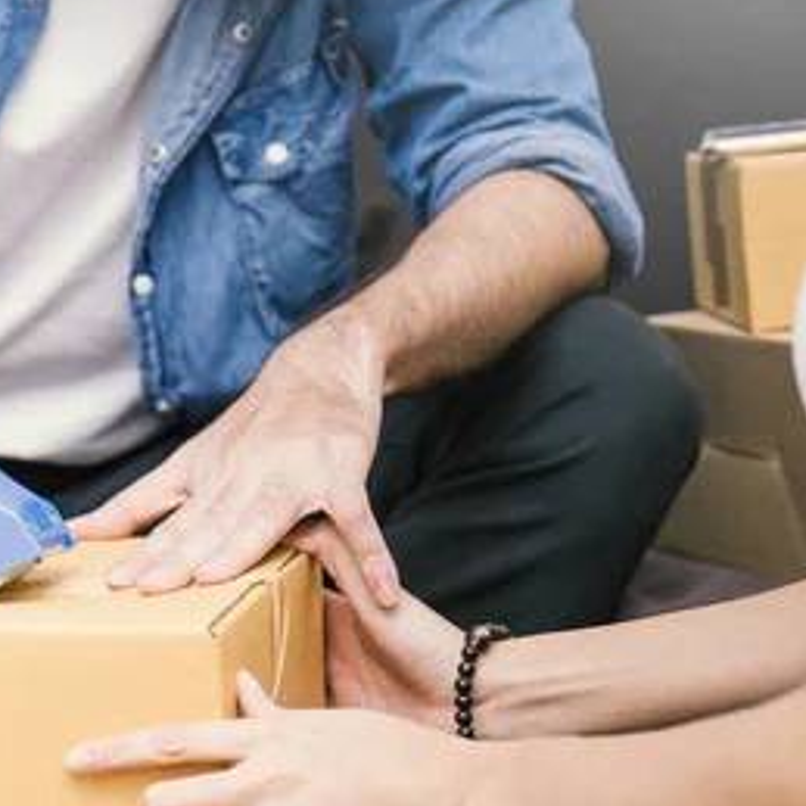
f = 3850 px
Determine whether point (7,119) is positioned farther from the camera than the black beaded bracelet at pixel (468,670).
yes
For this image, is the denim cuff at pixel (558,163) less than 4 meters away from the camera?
yes
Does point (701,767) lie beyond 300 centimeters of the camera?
no
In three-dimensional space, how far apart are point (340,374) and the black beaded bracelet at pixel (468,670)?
18.8 centimeters
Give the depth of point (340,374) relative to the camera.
197.9 centimeters
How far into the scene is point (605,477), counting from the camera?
210.4 centimeters
